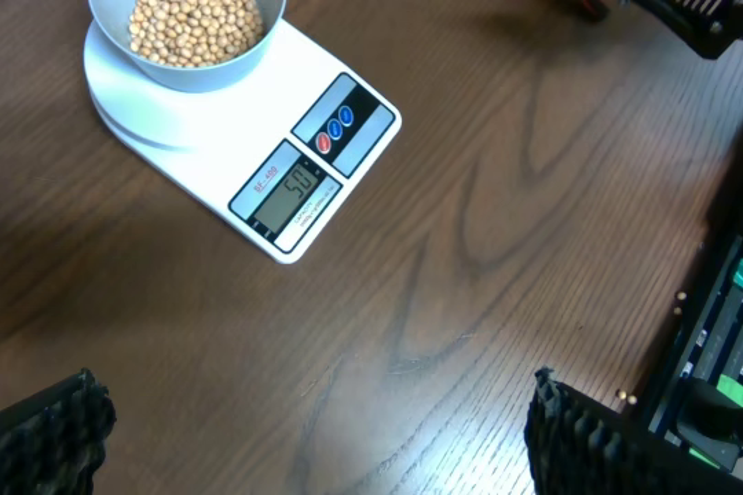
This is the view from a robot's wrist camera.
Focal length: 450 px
gripper to the bowl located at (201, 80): go left or go right? Answer: left
in my own camera frame should I move up or down so I'm pointing straight at the bowl Answer: up
Which direction and how far sideways to align the fingertips with the scale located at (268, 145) (millimeters)? Roughly is fine. Just the number. Positive means right. Answer: -39
How far forward must the end effector still travel before its fingertips draw level with the bowl (millimeters)? Roughly is fine. Just the number. Answer: 229
